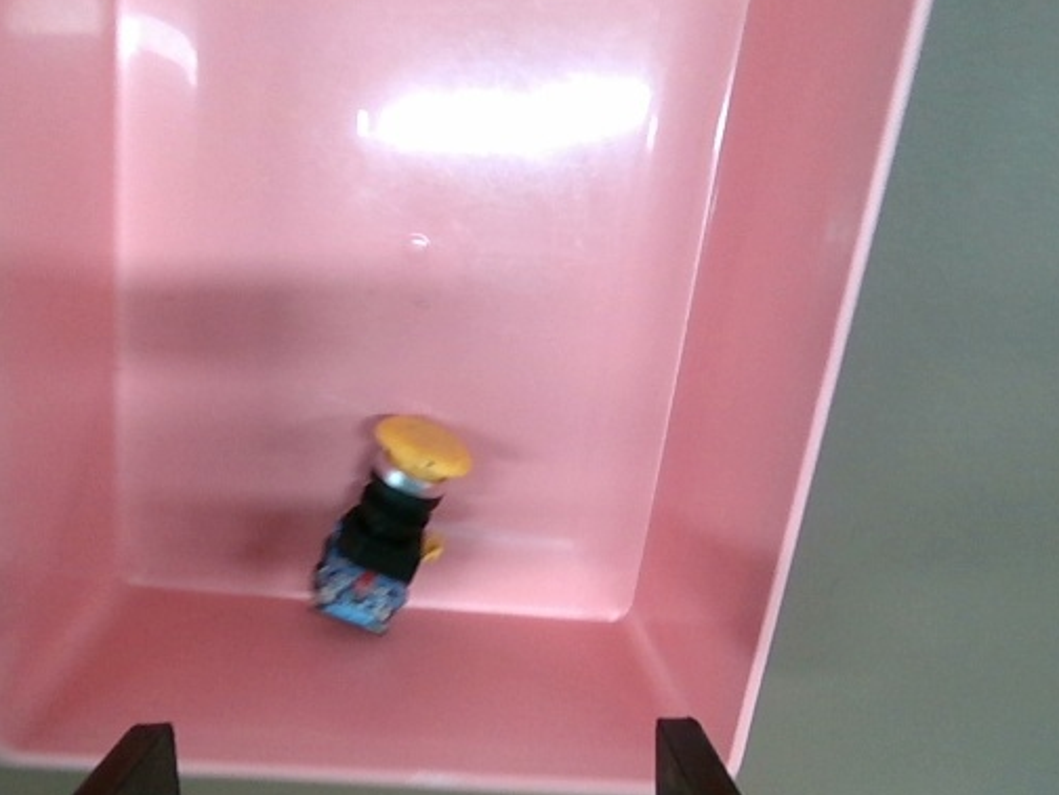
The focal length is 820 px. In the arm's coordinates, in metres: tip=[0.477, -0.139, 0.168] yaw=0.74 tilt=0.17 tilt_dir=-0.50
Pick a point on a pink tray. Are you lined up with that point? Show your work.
Pink tray: pixel (278, 190)
Going straight down, the gripper lands at: (416, 485)
Error right in the image ≈ -0.047 m
Error up in the image ≈ 0.110 m
Image right, in the arm's axes = (cos(yaw), sin(yaw)) = (cos(0.74), sin(0.74)) = (0.738, 0.674)
Image up, in the arm's axes = (-sin(yaw), cos(yaw)) = (-0.674, 0.738)
Move = error right × image right + error up × image up = -0.047 × (0.738, 0.674) + 0.110 × (-0.674, 0.738) = (-0.109, 0.050) m
Target = tip + move = (0.477, -0.139) + (-0.109, 0.050) = (0.368, -0.089) m
Distance to move = √((-0.109)² + 0.050²) = 0.120 m
Lined up (within 0.02 m)? 0.120 ≥ 0.02, so no
